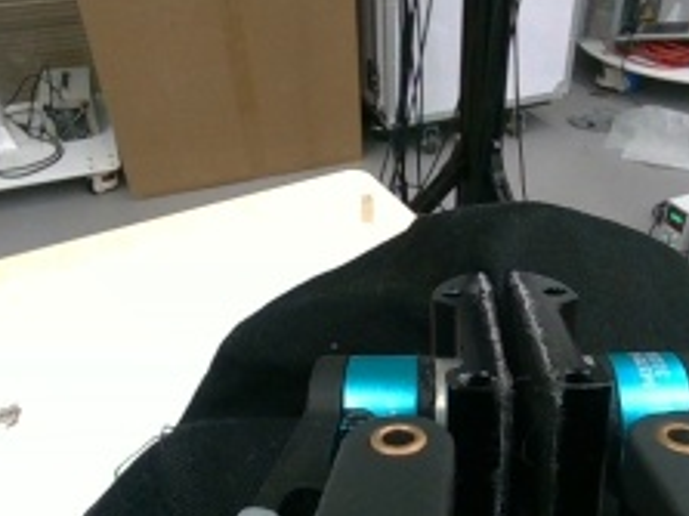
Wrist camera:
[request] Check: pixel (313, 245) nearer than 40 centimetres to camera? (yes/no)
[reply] no
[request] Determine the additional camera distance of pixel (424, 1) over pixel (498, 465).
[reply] 123 centimetres
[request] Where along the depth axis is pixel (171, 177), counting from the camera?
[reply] 213 centimetres
